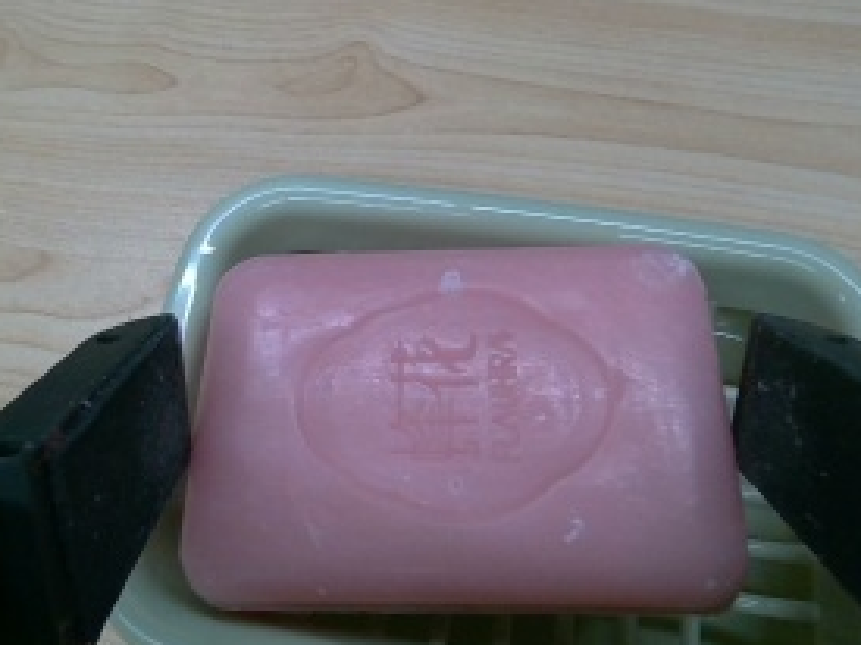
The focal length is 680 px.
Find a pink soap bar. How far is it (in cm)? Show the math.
Location: (464, 458)
Edge pixels: (195, 428), (727, 428)
Span in the image = 727 - 195 = 532 px
Physical span: about 6.7 cm
Depth = focal length * physical span / span in the image = 680 * 6.7 / 532 = 8.6 cm
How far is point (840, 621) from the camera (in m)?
0.094
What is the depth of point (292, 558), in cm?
9.3
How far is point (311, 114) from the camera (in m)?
0.175
